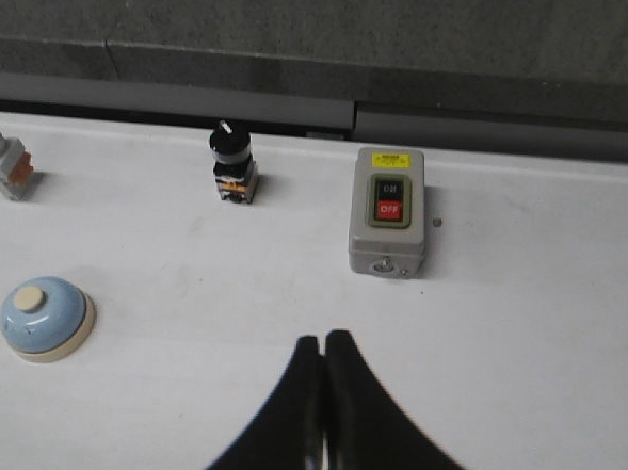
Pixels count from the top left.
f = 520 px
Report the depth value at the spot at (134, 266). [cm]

44.4 centimetres.

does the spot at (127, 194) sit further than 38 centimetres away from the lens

Yes.

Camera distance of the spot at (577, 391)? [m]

0.373 metres.

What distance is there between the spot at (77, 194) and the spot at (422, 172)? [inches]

12.4 inches.

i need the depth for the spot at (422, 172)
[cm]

43.3 centimetres.

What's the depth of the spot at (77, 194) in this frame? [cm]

49.2 centimetres.

